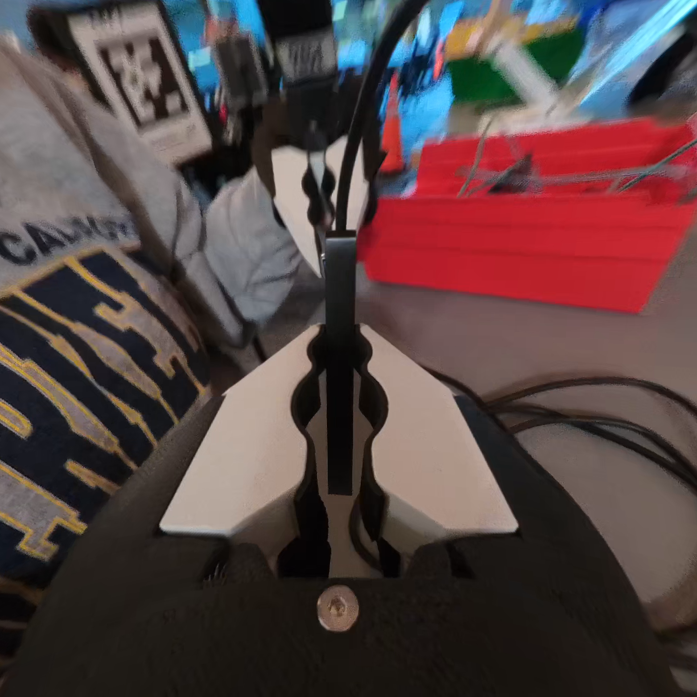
Input: From where this photo was taken, how far away is the hub at x=340, y=302?
Options: 120 mm | 68 mm
Output: 120 mm
Input: Which is the more distant of pixel x=199, y=316 and pixel x=77, y=519?
Options: pixel x=199, y=316 | pixel x=77, y=519
Output: pixel x=199, y=316
Input: Give me the range from the camera to pixel x=236, y=375.
Options: 1593 mm | 750 mm | 354 mm | 3381 mm
Output: 354 mm
Input: distance camera pixel x=435, y=175
Options: 1122 mm | 514 mm
Output: 514 mm
Input: is pixel x=691, y=639 closer than 60 mm to the camera
Options: Yes | No
Output: No
Input: Would you say pixel x=158, y=48 is behind pixel x=686, y=65, depth-wise, from the camera's view?
Options: Yes | No
Output: Yes
